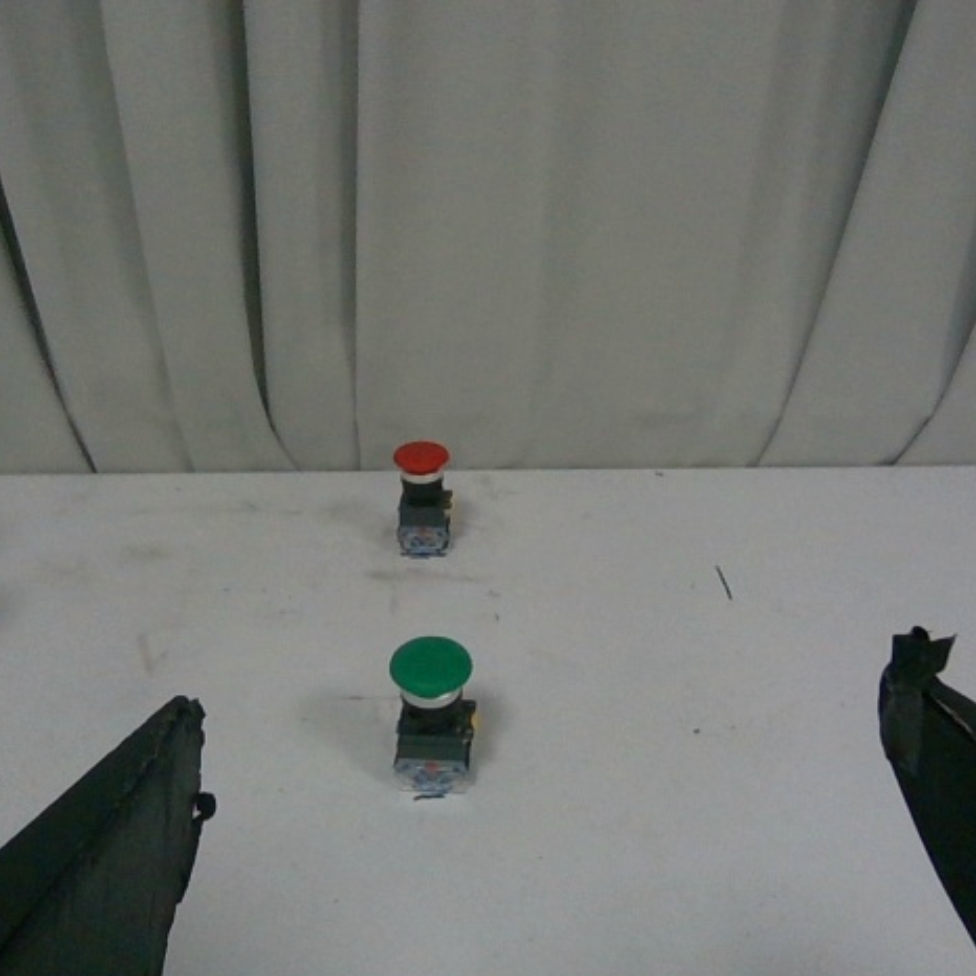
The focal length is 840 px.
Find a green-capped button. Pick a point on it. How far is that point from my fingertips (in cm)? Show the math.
Where the fingertips would meet: pixel (508, 700), depth ≈ 10.0 cm
Green-capped button: pixel (430, 664), depth ≈ 38.7 cm
Ahead = object depth − fingertip depth = 38.7 − 10.0 = 28.7 cm
Right of the fingertips ≈ -1.4 cm
Down from the fingertips ≈ 4.8 cm
Straight-line distance = √(ahead² + right² + down²) = √(28.7² + (-1.4)² + 4.8²) = 29.1 cm
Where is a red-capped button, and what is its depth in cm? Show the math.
Location: (415, 459)
Opposite edges: (394, 458), (449, 458)
Apparent span = 449 − 394 = 55 px
True span ≈ 3.7 cm
Depth = focal length × true span ÷ apparent span = 840 × 3.7 ÷ 55 = 56.5 cm
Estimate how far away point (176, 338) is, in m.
0.626
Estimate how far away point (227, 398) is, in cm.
66.2
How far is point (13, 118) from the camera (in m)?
0.535
